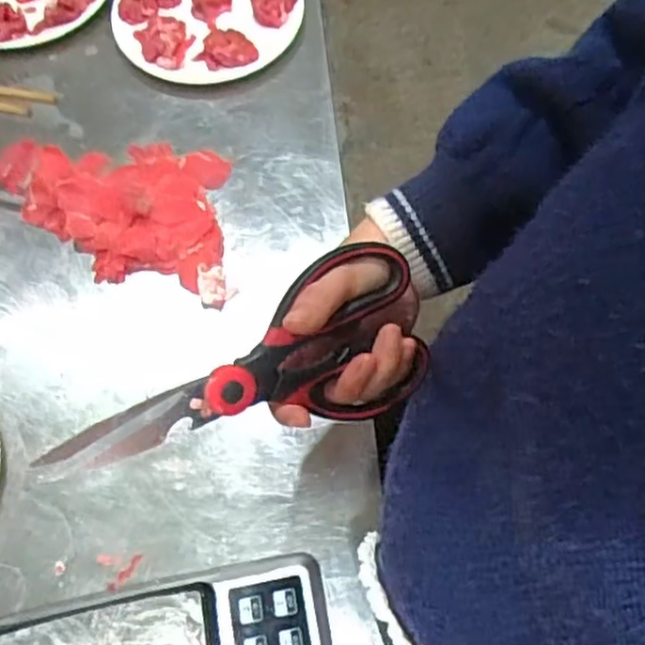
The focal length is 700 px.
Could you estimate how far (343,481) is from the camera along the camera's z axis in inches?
19.55

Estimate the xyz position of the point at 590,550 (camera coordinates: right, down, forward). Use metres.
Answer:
(0.072, 0.061, 0.191)

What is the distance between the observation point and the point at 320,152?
23.87 inches

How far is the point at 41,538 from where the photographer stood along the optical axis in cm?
49.1

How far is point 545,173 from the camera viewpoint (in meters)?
0.352

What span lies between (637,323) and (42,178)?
54.1 centimetres

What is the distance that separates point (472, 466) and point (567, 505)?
0.077 metres

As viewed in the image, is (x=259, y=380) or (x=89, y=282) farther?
(x=89, y=282)

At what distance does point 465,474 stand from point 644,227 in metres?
0.131

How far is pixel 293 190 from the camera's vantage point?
59.1 centimetres

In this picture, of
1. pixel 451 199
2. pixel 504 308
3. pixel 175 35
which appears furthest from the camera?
pixel 175 35

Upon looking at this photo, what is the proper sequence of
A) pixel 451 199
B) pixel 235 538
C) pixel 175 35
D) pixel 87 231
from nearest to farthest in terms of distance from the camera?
pixel 451 199 < pixel 235 538 < pixel 87 231 < pixel 175 35

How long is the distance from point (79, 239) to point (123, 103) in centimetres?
15.0

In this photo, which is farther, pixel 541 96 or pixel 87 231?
pixel 87 231

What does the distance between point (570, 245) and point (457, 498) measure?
0.392 feet

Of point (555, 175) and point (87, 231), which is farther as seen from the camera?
point (87, 231)

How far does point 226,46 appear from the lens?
62.4 cm

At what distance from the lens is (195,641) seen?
425 millimetres

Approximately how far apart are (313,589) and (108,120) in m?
0.432

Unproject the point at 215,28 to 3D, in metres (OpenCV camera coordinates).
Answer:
(-0.102, -0.283, 0.663)

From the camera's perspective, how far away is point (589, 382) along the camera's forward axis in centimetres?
19.5

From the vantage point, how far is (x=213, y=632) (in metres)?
0.430

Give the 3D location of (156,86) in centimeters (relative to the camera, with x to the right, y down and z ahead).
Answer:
(-15.3, -21.8, 64.1)
